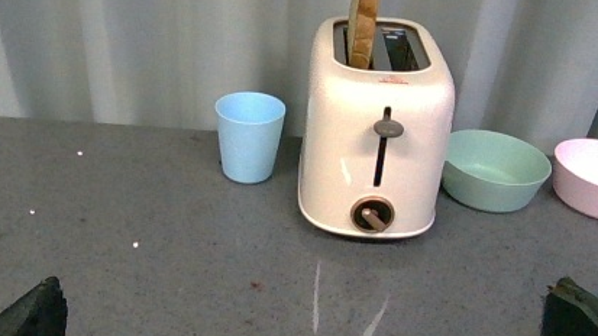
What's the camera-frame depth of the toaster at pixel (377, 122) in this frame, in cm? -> 47.8 centimeters
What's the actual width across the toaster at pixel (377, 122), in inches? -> 5.0 inches
